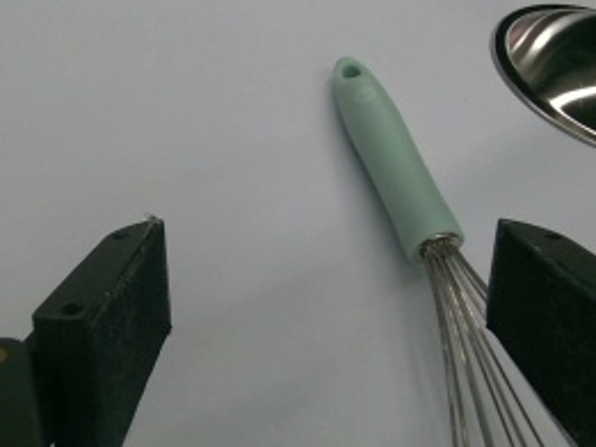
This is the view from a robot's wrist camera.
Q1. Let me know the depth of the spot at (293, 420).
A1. Measured from the camera, the spot at (293, 420) is 16.3 centimetres away.

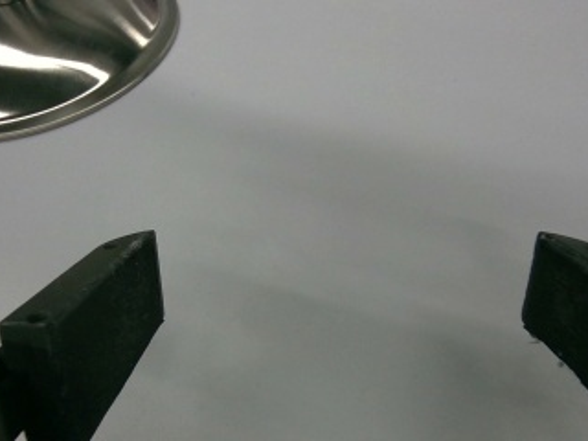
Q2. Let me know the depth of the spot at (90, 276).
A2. Measured from the camera, the spot at (90, 276) is 6.8 centimetres away.

